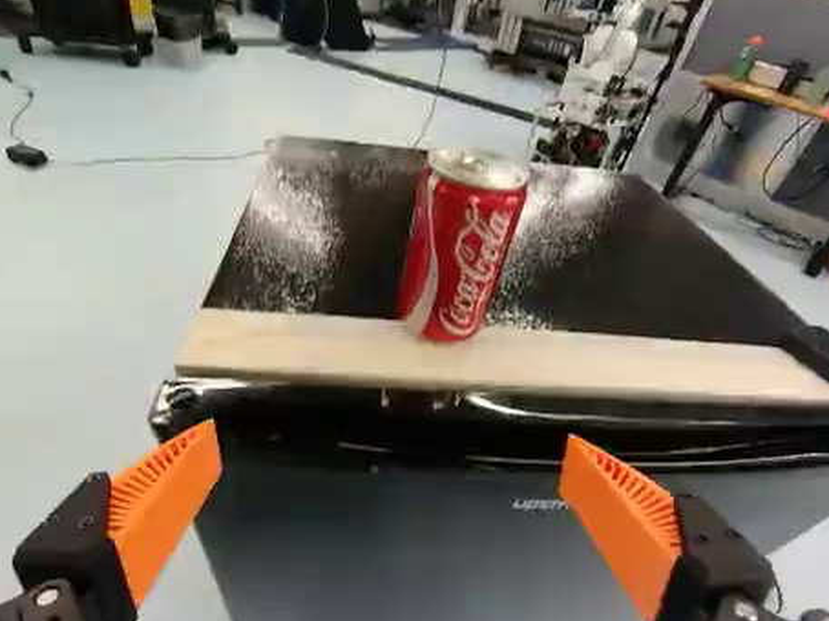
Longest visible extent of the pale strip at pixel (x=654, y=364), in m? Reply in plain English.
At full length, the pale strip at pixel (x=654, y=364) measures close to 0.427 metres.
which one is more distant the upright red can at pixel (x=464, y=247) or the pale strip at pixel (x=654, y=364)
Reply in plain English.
Ranking the upright red can at pixel (x=464, y=247) and the pale strip at pixel (x=654, y=364) by depth, the farther comes out as the pale strip.
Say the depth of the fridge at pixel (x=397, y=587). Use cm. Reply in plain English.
The estimated depth of the fridge at pixel (x=397, y=587) from the camera is 36.0 centimetres.
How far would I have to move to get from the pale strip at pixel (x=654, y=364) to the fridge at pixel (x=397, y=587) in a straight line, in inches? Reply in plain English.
Measured point to point, the pale strip at pixel (x=654, y=364) and the fridge at pixel (x=397, y=587) are 10.3 inches apart.
